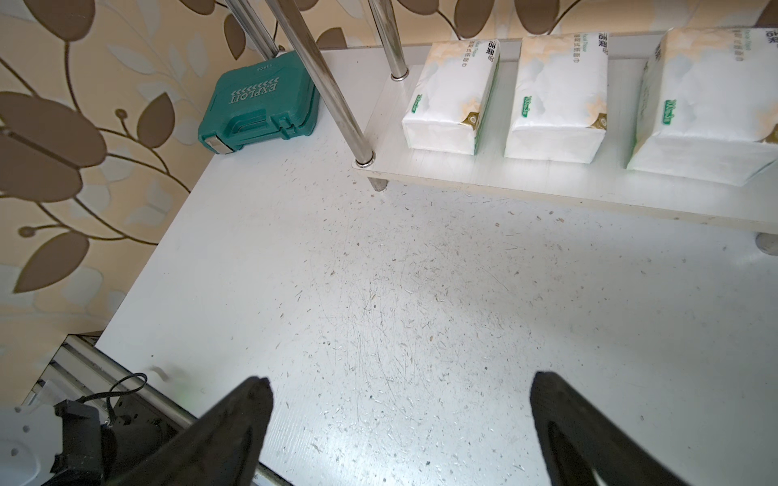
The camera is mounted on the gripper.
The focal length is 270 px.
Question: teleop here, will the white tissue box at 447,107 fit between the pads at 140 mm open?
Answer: Yes

